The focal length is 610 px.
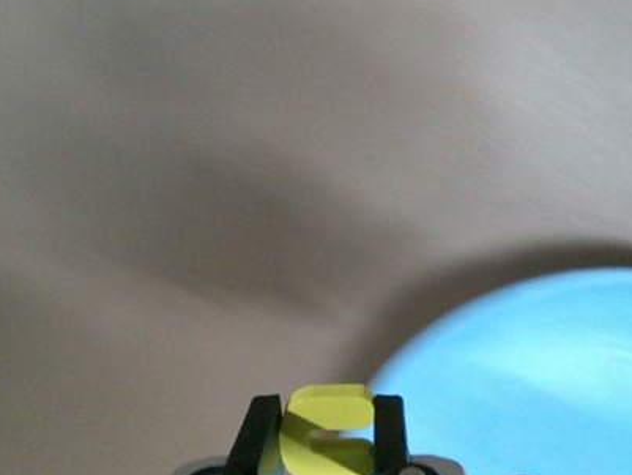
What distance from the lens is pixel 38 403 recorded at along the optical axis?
0.869ft

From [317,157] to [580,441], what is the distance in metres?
0.148

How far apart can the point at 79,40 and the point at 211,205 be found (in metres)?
0.075

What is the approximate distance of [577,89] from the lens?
20.0 centimetres

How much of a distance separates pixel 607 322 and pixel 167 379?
0.170 m

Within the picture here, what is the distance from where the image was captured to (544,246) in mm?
216

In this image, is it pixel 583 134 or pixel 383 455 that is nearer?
pixel 383 455

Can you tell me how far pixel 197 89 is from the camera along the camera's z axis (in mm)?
219

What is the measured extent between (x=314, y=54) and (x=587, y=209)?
111 millimetres

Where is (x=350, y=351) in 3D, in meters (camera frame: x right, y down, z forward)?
(0.014, 0.044, 0.238)

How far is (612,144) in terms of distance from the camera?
203 mm

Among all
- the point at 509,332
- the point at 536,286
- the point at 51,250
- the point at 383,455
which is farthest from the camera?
the point at 51,250

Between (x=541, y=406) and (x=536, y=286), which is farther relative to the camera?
(x=541, y=406)

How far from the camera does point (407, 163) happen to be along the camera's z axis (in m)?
0.215

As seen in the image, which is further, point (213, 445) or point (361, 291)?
point (213, 445)

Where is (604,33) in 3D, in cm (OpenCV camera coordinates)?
(9.7, -6.8, 19.4)

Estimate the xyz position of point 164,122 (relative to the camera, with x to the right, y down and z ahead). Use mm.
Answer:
(-54, -42, 224)

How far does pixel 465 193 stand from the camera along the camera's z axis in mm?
215

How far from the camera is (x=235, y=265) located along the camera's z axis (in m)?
0.235

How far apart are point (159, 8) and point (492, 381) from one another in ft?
0.592

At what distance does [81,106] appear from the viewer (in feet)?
0.743

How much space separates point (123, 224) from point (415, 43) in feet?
0.417

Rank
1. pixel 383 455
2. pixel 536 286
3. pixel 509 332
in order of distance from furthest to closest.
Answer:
pixel 509 332 → pixel 536 286 → pixel 383 455
